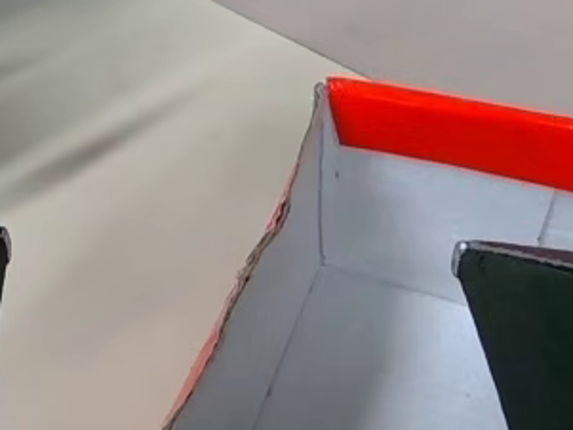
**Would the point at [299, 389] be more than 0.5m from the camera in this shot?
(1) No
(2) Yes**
1

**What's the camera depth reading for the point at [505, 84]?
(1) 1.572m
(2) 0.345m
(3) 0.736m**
2

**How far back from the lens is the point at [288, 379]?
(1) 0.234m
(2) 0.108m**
1

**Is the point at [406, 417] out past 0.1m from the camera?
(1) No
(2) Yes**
2

